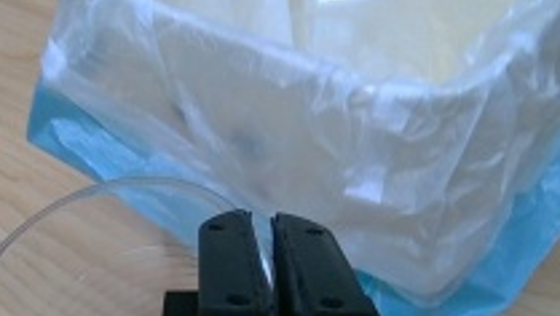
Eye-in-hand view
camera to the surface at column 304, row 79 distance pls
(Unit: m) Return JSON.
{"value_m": 0.16}

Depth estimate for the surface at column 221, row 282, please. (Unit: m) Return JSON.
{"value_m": 0.08}

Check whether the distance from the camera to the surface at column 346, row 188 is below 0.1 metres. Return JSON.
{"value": false}

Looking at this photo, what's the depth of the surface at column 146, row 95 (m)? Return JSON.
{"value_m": 0.19}

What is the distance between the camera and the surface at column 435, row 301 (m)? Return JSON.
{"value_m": 0.17}

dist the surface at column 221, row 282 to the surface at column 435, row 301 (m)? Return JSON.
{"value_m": 0.10}

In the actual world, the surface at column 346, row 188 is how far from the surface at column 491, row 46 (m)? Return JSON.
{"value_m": 0.06}

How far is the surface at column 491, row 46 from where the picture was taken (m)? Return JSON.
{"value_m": 0.17}

